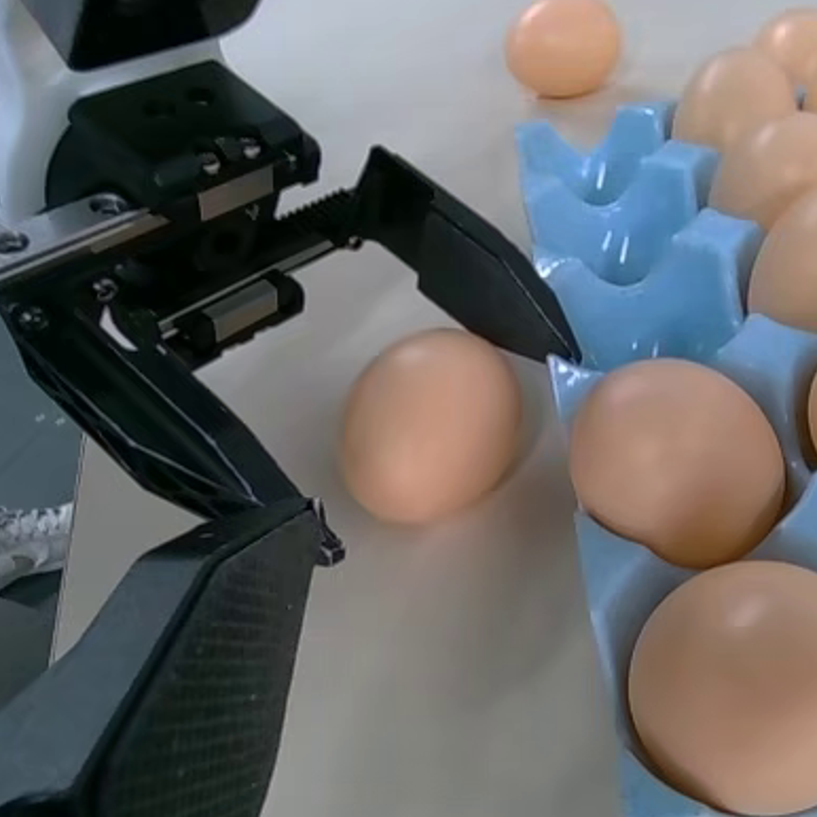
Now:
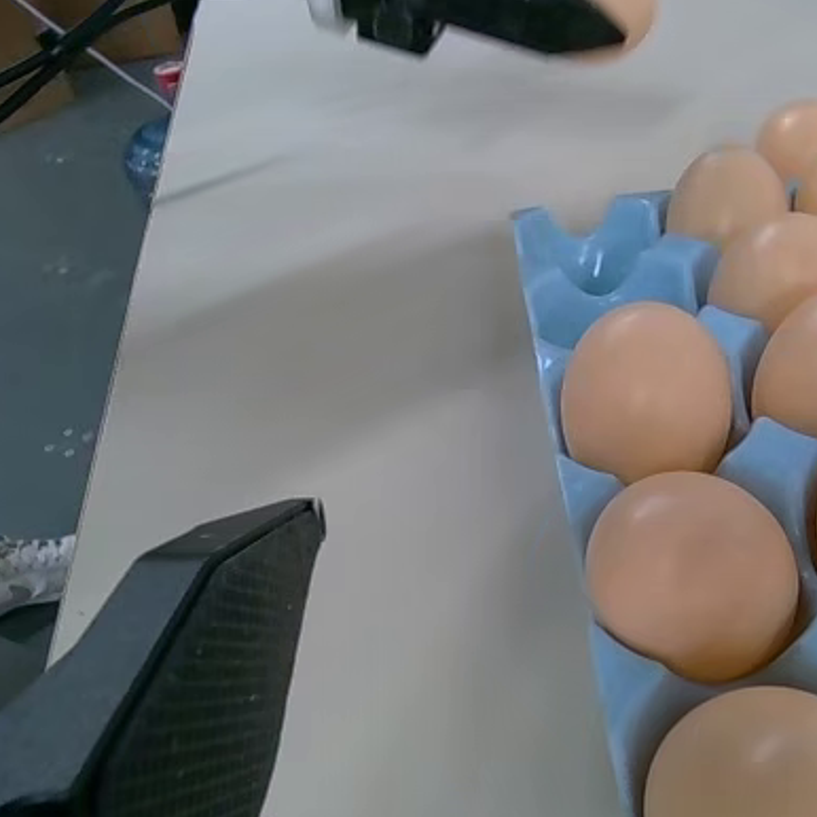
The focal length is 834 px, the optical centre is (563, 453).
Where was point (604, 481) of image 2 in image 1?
[594, 377]
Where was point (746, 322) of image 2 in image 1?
[742, 223]
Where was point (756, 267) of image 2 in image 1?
[755, 167]
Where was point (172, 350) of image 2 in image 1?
hidden
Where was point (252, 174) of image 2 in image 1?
hidden
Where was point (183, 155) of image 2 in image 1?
hidden
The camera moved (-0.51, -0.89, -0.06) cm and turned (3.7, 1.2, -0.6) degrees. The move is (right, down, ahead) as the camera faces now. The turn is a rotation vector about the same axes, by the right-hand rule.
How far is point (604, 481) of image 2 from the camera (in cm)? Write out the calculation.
In image 1: (594, 377)
Lens distortion: small
With the camera's turn undone = (594, 377) rotated by (-3.7, -1.2, 0.6) degrees = (577, 431)
Parallax in y = 431 − 481 = -50 px
Pixels from centre = 431 − 453 = -22 px
Depth = (focal length × move down − pixels from centre × move ahead) ÷ parallax = (834 × (-0.89) − (-22) × (-0.06)) ÷ (-50) = (-742.26 − 1.32) ÷ (-50) = -743.58 ÷ (-50) = 14.9 cm
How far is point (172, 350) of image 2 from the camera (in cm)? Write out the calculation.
In image 1: hidden, so can't triangulate
Depth ≈ 25.3 cm
